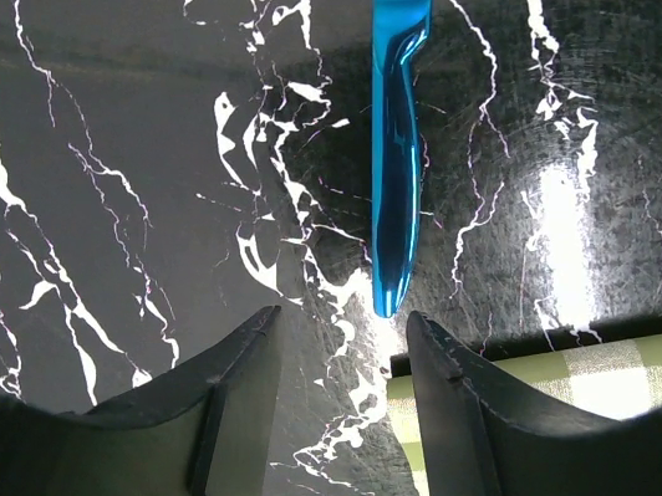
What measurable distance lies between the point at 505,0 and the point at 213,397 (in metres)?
0.15

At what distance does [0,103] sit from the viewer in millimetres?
201

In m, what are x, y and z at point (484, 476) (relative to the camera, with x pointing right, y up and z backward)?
(0.023, -0.034, -0.071)

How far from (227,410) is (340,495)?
0.567 feet

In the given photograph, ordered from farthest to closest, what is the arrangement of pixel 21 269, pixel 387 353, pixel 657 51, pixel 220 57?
pixel 21 269
pixel 387 353
pixel 220 57
pixel 657 51

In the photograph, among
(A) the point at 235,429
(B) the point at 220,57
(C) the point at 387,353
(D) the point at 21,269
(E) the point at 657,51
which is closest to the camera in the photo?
(A) the point at 235,429

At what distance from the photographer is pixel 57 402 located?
0.24 metres

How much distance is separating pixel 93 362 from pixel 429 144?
0.598ft

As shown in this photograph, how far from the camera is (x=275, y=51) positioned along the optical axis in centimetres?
17.5

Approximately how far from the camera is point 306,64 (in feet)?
0.57

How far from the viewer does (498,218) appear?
0.580ft

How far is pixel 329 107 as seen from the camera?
177 millimetres

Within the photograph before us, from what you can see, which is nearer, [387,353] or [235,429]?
[235,429]

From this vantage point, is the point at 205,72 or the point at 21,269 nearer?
the point at 205,72

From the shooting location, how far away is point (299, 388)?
0.21 m

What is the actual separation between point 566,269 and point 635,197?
3.4cm

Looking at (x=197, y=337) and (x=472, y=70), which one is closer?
(x=472, y=70)

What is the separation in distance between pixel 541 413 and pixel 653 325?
0.462 ft

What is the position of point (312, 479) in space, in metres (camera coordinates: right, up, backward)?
(-0.009, -0.110, -0.227)

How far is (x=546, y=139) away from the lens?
0.17 m

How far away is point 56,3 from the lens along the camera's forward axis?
0.606 ft

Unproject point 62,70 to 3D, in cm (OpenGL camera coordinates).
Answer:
(-10.4, 6.9, -19.2)
